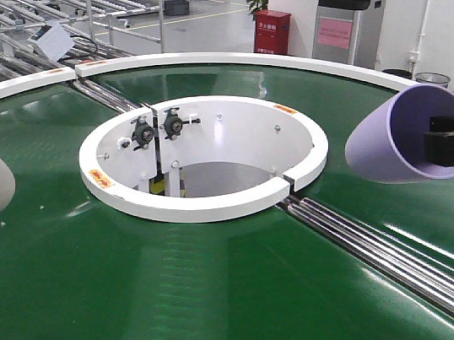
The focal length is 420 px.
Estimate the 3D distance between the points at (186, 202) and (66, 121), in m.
0.652
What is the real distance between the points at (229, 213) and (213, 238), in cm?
6.4
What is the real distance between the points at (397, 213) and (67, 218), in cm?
68.9
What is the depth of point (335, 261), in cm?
74.1
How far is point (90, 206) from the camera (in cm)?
89.1
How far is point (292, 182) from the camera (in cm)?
91.7
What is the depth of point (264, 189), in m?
0.869
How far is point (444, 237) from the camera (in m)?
0.804
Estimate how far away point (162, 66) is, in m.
1.775
